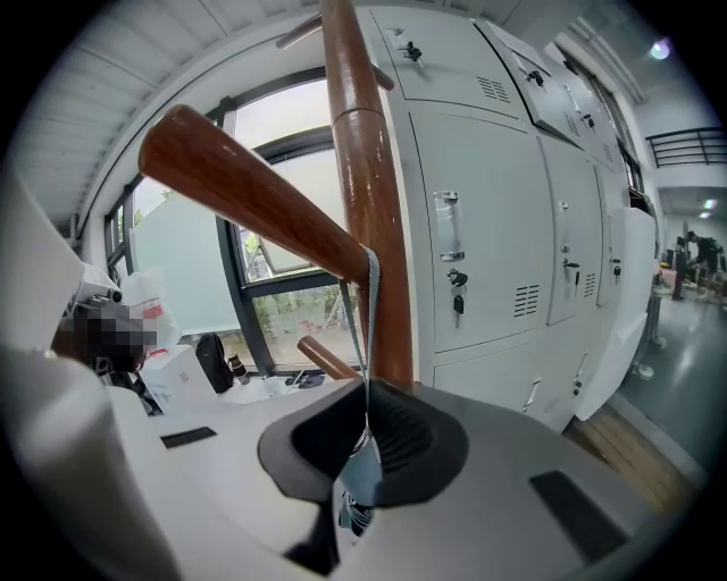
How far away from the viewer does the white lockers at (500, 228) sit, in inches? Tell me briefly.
The depth of the white lockers at (500, 228) is 9.5 inches.
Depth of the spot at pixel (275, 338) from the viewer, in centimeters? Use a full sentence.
Along the camera's viewing axis, the spot at pixel (275, 338) is 120.9 centimeters out.
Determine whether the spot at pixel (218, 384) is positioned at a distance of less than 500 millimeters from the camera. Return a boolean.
False
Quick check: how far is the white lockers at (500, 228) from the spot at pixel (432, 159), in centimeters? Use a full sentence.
distance from the white lockers at (500, 228) to the spot at pixel (432, 159) is roughly 16.2 centimeters
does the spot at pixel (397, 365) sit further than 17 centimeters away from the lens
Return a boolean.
False
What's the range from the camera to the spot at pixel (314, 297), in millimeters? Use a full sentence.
The distance from the camera to the spot at pixel (314, 297) is 1117 millimeters.
